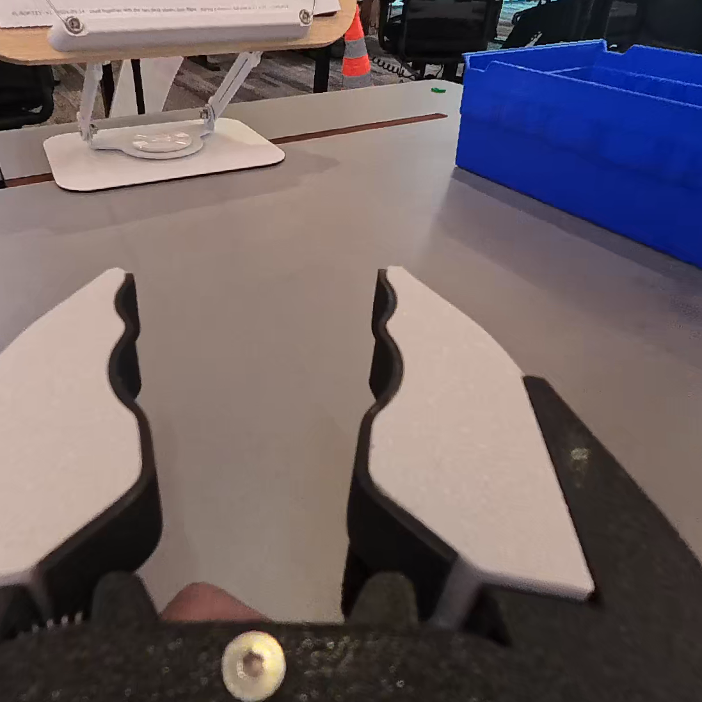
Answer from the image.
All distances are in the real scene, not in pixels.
The spot at pixel (308, 149) and the spot at pixel (663, 211) sit about thirty-two centimetres from each other.
The spot at pixel (519, 461) has a depth from the camera of eight centimetres.
The estimated depth of the spot at pixel (52, 578) from the camera is six centimetres.
